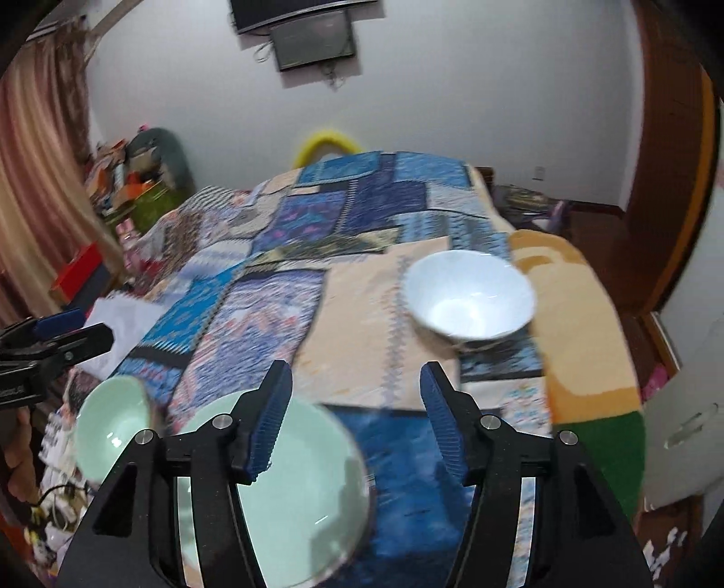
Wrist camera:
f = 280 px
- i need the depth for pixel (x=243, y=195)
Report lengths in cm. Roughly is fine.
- That's 92 cm.
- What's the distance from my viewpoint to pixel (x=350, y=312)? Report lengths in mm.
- That's 326 mm.
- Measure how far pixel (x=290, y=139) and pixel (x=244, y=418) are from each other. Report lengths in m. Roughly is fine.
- 1.57 m or so.
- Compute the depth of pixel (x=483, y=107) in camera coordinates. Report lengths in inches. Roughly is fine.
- The depth is 43 in.
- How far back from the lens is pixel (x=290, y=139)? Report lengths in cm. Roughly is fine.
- Maybe 132 cm.
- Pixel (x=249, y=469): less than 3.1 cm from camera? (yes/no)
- no
